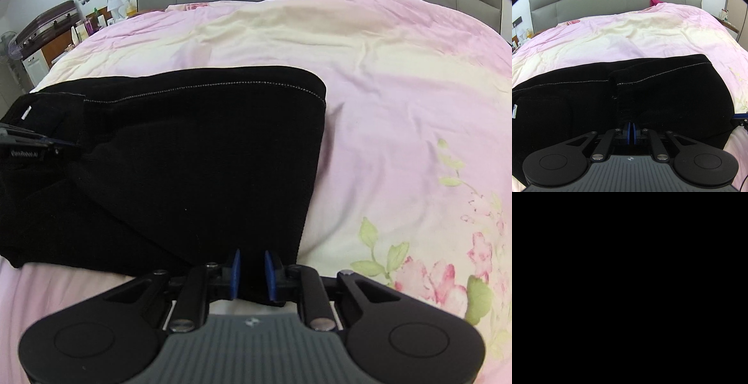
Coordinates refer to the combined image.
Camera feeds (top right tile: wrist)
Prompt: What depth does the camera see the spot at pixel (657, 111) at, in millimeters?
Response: 174 millimeters

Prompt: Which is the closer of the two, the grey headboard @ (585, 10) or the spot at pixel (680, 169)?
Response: The spot at pixel (680, 169)

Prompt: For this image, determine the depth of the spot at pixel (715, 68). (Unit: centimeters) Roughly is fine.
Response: 28 centimeters

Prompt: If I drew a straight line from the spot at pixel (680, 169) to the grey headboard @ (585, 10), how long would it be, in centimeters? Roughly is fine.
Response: 107 centimeters

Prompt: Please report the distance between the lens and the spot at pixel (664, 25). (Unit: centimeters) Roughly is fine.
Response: 41 centimeters

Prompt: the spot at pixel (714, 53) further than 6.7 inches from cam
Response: Yes

